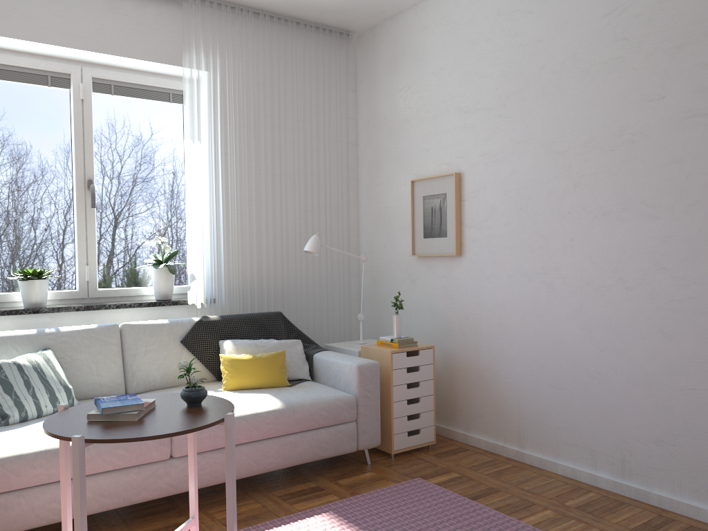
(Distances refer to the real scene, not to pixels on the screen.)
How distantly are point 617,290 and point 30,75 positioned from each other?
11.7 ft

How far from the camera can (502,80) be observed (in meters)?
3.59

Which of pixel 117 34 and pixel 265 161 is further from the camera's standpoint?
pixel 265 161

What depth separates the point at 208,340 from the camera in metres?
3.69

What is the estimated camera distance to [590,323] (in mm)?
3166

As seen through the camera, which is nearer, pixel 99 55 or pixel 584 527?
pixel 584 527

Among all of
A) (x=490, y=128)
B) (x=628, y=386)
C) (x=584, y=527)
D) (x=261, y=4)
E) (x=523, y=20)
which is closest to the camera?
(x=584, y=527)

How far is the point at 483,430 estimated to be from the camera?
3.80 m

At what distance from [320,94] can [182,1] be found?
3.64 ft

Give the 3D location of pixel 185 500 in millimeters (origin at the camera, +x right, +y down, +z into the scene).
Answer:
(-838, 1116, 3053)

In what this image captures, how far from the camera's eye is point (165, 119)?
164 inches

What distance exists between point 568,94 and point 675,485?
6.55 ft

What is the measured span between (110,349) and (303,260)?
153 centimetres

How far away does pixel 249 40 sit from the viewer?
416 centimetres

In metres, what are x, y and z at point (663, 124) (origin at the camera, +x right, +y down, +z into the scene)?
(1.42, -0.70, 2.82)

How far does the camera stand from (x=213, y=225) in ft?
13.2

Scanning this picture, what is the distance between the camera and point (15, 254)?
3667 mm

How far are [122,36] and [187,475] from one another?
2636 millimetres

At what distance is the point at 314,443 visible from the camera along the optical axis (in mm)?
3256

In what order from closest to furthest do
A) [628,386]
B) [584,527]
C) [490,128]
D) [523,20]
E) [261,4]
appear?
[584,527], [628,386], [523,20], [490,128], [261,4]

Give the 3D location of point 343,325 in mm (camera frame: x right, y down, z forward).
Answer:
(-81, 376, 4632)

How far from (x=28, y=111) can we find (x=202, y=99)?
1.03 metres

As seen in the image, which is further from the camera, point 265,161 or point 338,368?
point 265,161
